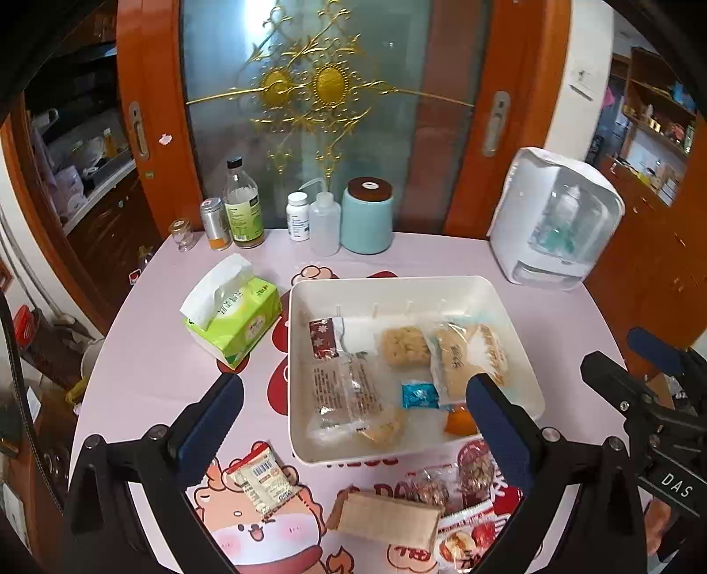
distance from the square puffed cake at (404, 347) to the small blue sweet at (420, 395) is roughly 0.074 m
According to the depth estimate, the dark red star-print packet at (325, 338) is 0.399 m from the camera.
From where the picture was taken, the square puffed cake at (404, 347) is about 0.381 m away.
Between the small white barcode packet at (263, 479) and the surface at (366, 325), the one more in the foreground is the small white barcode packet at (263, 479).
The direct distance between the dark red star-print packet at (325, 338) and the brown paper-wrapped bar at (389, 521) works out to 0.269 m.
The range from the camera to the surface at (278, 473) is 0.266 m.
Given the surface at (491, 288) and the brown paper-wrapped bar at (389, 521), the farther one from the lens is the surface at (491, 288).
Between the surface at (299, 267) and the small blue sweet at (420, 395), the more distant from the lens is the surface at (299, 267).
